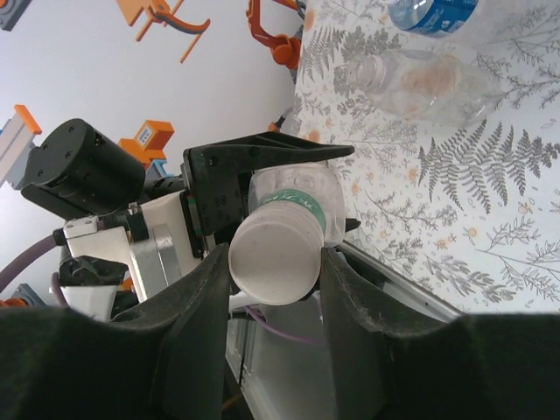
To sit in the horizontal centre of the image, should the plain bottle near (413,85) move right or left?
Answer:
left
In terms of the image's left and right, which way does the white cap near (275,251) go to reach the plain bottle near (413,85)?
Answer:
right
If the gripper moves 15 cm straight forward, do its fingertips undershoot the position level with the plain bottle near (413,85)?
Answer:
yes
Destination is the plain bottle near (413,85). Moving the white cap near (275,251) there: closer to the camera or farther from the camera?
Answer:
farther
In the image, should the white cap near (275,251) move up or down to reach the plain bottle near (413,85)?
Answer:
up
